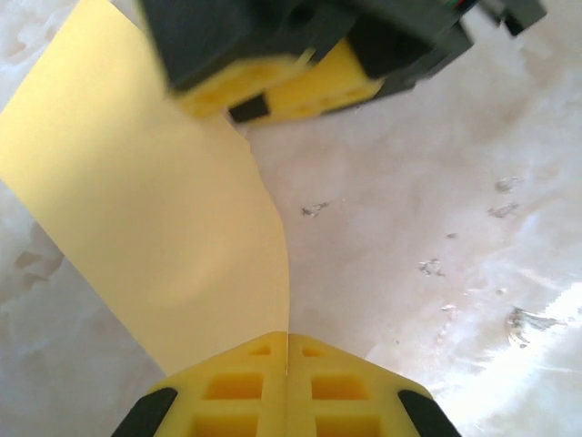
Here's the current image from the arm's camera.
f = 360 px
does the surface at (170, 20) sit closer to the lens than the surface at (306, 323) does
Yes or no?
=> yes
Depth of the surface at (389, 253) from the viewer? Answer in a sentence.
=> Relative to the camera, the surface at (389, 253) sits at a depth of 5.9 inches.
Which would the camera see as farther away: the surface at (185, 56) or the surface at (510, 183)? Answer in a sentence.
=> Between the surface at (510, 183) and the surface at (185, 56), the one that lies farther from the camera is the surface at (510, 183).
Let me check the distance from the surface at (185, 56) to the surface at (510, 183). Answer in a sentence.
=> The surface at (510, 183) lies at a distance from the surface at (185, 56) of about 5.3 inches.
